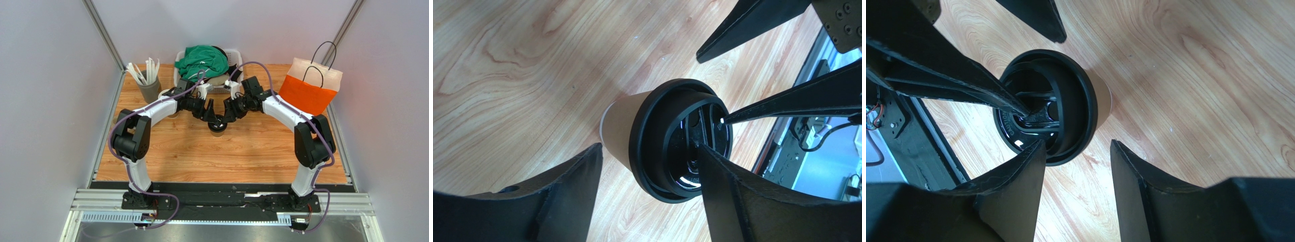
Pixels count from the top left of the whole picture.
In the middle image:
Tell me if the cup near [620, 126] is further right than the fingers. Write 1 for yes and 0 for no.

0

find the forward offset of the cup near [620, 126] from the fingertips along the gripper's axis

2.0 cm

